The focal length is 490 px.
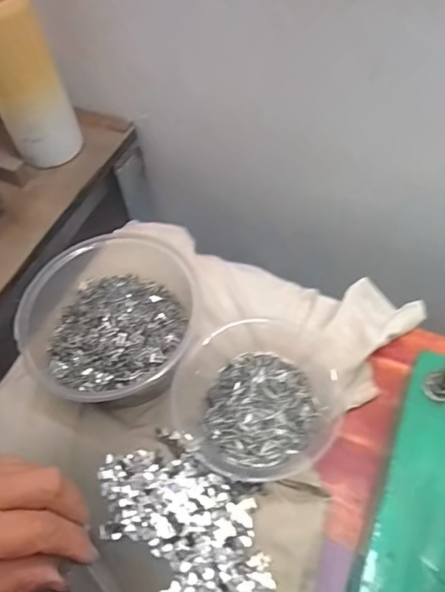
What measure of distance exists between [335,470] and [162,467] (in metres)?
0.131

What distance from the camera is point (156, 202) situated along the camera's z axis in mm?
669

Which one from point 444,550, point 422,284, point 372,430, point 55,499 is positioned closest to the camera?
point 55,499

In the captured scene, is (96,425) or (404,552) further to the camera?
(96,425)

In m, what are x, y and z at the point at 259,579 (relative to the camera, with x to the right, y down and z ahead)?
(0.024, 0.185, 0.336)

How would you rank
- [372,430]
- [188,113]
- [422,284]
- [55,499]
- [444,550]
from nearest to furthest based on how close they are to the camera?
[55,499] < [444,550] < [372,430] < [188,113] < [422,284]

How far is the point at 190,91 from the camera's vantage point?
58.8 cm

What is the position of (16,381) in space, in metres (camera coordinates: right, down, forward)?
(-0.178, 0.073, 0.426)

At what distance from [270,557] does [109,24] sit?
433mm

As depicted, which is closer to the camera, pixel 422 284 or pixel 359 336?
pixel 359 336

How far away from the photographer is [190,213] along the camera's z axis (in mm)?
679

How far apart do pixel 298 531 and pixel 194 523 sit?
7.1 cm

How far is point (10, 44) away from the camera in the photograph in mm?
402

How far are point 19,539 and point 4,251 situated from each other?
0.299 m

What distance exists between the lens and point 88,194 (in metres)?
0.529

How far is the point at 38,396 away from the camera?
0.413 meters

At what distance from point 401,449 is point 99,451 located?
0.723 feet

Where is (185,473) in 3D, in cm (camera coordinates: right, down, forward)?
(-2.8, 13.1, 37.5)

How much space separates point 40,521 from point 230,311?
25.1 centimetres

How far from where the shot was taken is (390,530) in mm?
310

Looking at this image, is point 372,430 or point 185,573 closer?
point 185,573

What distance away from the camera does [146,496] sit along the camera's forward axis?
36.8cm

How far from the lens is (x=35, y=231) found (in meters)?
0.481
